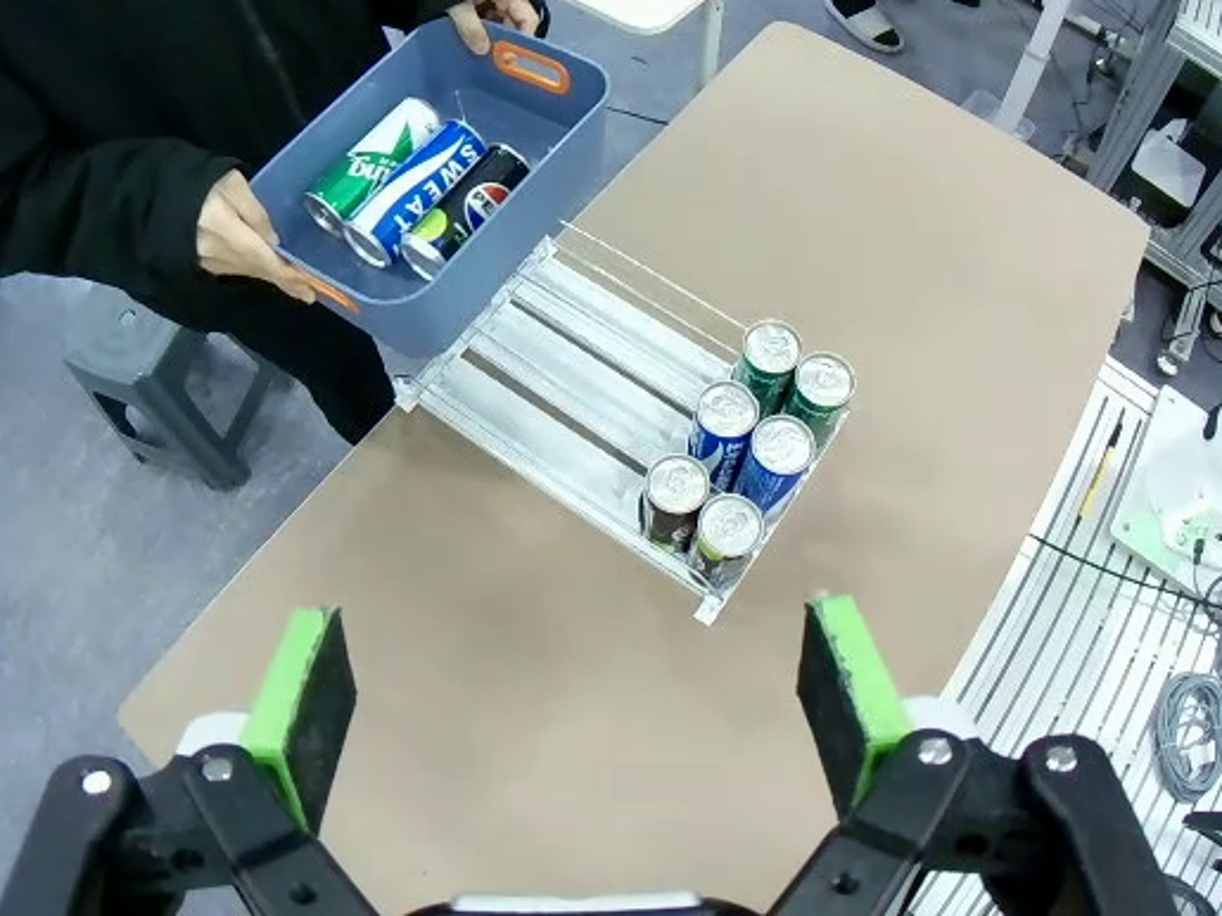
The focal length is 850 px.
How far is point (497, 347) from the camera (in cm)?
87.5
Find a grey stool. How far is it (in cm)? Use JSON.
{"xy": [134, 357], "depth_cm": 144.2}
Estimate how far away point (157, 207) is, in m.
0.613
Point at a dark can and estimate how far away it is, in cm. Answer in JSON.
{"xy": [471, 202], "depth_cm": 69.9}
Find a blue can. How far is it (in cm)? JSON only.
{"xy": [777, 459], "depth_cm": 66.2}
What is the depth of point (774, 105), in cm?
104.0
